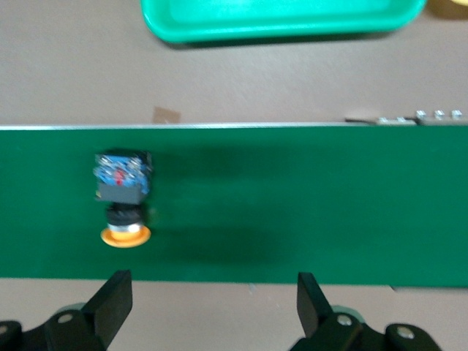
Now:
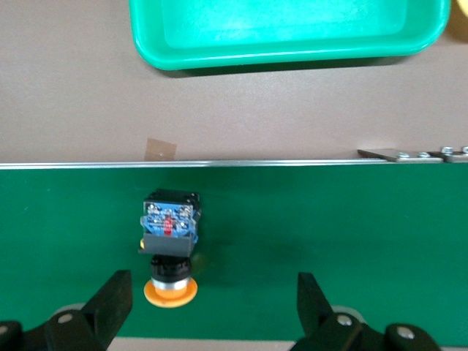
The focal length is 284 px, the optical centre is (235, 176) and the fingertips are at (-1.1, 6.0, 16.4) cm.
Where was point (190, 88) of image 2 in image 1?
[194, 60]
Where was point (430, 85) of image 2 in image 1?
[412, 59]
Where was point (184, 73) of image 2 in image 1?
[189, 46]
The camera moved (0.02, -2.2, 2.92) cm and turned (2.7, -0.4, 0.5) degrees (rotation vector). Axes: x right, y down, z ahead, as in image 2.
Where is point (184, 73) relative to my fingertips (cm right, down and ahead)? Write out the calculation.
Same point in image 1: (189, 46)
Lens distortion: small
Corrected for the turn = (189, 46) rotated by (-2.7, 0.4, -0.5) degrees = (191, 62)
Shift in y = 62 - 73 = -11 px
Pixels from centre = 62 - 176 = -114 px
Depth = (focal length * move down - pixels from centre * move ahead) / shift = (284 * (-2.2) - (-114) * 2.92) / (-11) = (-624.8 - (-332.88)) / (-11) = -291.92 / (-11) = 26.5 cm
Right of the camera = (x - centre x) * depth / focal length = (184 - 235) * 26.5 / 284 = -4.8 cm
Down from the camera = (y - centre y) * depth / focal length = (73 - 176) * 26.5 / 284 = -9.6 cm
Offset = (right, down, depth) - fingertips = (-4.8, -9.6, 26.5) - (-1.1, 6.0, 16.4) = (-3.7, -15.6, 10.1) cm
Between the fingers? no
